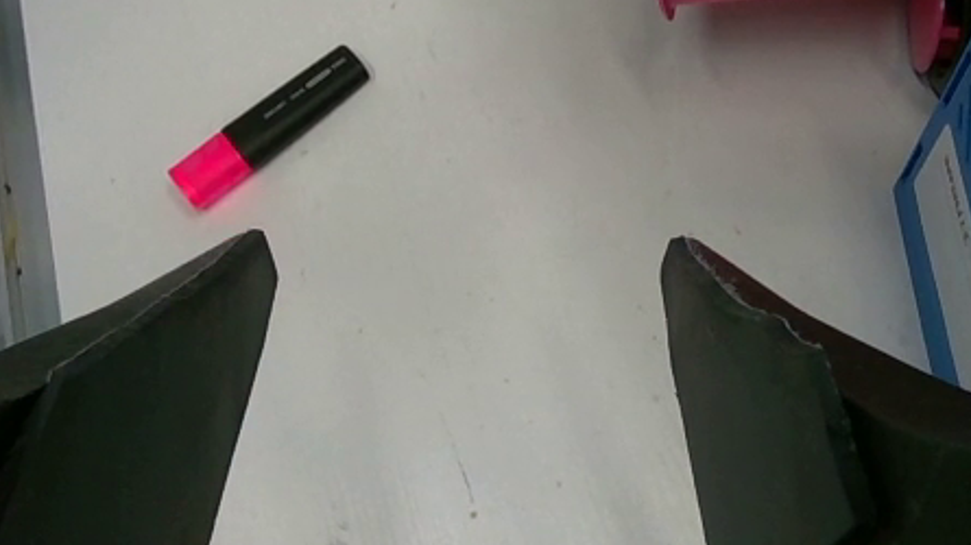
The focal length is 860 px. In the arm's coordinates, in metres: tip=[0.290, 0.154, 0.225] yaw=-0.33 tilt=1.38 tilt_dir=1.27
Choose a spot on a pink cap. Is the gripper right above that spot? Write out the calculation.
Pink cap: pixel (212, 171)
Spot straight below the gripper: (569, 455)
Offset right in the image ≈ -0.161 m
Offset up in the image ≈ 0.129 m
Image right, in the arm's axes = (cos(yaw), sin(yaw)) = (cos(-0.33), sin(-0.33)) = (0.946, -0.324)
Image up, in the arm's axes = (-sin(yaw), cos(yaw)) = (0.324, 0.946)
Move = offset right × image right + offset up × image up = -0.161 × (0.946, -0.324) + 0.129 × (0.324, 0.946) = (-0.111, 0.174) m
New position = tip + move = (0.290, 0.154) + (-0.111, 0.174) = (0.179, 0.328) m
Distance to move = √((-0.111)² + 0.174²) = 0.206 m
Lined up (within 0.02 m)? 0.206 ≥ 0.02, so no
